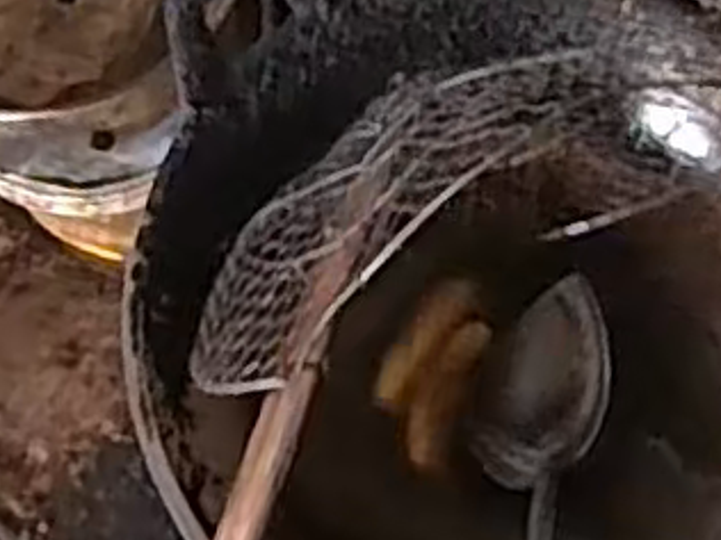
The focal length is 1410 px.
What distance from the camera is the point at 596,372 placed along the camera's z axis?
0.793 metres

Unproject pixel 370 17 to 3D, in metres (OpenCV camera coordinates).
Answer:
(0.005, -0.150, 0.839)

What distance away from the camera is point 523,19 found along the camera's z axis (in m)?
0.860

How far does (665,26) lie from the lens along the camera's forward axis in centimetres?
84.2

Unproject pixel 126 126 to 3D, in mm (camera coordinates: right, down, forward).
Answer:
(-200, -122, 1195)

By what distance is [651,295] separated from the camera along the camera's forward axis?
88.3cm

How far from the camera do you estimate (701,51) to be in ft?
2.750

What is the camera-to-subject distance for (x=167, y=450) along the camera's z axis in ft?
2.376

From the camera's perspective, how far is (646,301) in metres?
0.885

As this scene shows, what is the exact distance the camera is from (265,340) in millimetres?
646

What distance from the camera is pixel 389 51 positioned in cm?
85.1
